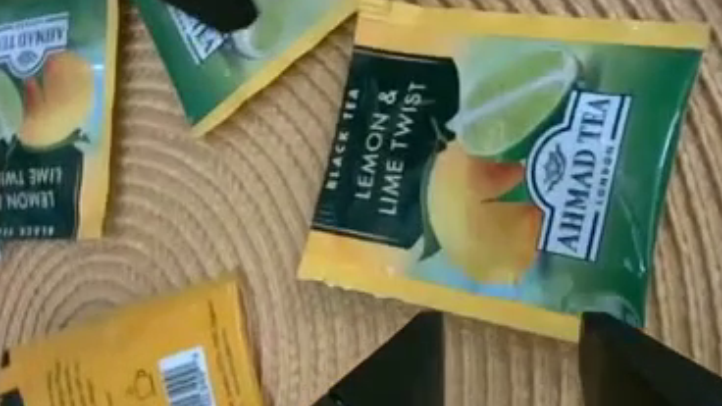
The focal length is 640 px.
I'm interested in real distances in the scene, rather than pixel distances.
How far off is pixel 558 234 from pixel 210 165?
9.3cm

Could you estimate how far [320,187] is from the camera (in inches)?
5.95

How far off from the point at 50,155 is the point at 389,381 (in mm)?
154

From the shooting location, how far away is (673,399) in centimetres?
6.9

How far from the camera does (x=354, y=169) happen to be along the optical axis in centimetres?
14.7

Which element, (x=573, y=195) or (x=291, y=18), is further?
(x=291, y=18)

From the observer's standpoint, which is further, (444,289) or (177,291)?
(177,291)

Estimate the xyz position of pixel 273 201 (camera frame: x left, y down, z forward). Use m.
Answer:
(0.020, 0.000, 0.161)

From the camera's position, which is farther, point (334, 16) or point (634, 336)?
point (334, 16)

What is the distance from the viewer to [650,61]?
0.390ft

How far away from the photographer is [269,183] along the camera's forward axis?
163mm

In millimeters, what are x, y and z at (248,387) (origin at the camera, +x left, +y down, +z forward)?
(26, 44, 155)

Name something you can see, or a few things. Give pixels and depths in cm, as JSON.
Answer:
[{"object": "yellow sachet", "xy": [134, 387], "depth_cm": 16.8}]

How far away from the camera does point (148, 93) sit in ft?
0.61

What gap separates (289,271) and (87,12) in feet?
0.34

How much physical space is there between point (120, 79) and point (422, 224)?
105 millimetres

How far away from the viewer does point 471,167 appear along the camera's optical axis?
0.437ft

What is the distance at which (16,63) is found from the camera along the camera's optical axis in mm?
211
